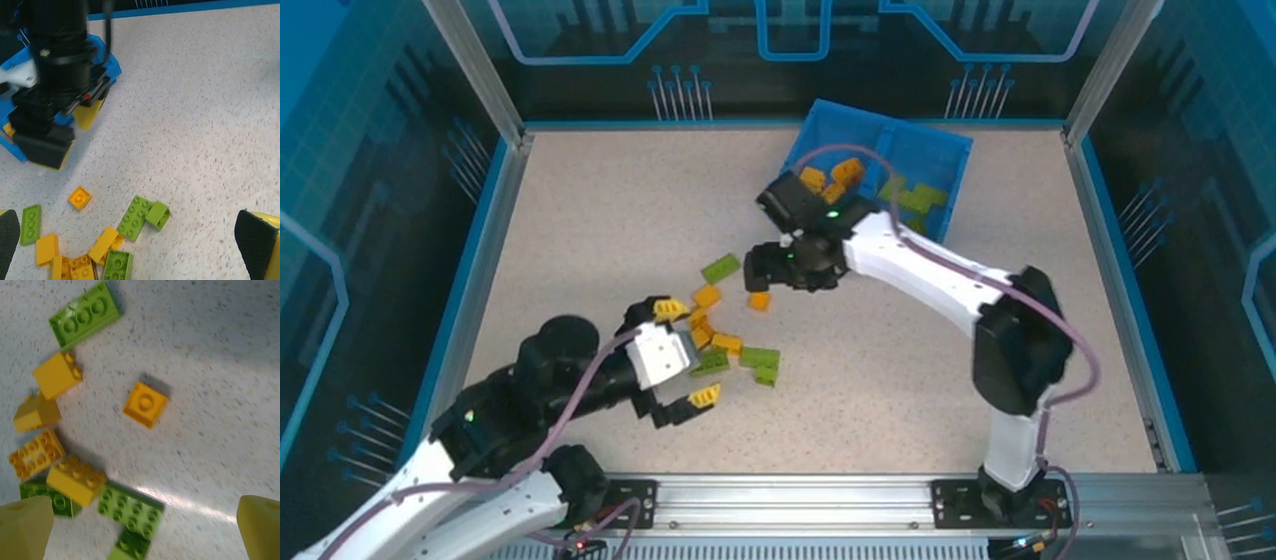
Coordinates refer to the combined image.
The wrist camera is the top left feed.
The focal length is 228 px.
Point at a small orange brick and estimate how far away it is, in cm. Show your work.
Pixel: (80, 197)
Edges: (72, 206), (86, 191)
Size in the image = √((86 − 72)² + (206 − 191)²) = 21 px
Actual size ≈ 3.4 cm
Distance = focal length × actual size ÷ size in the image = 228 × 3.4 ÷ 21 = 36.9 cm
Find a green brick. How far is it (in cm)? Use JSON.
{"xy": [136, 218], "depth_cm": 34.0}
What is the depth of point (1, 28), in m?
0.179
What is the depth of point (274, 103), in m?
0.395
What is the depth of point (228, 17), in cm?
58.5
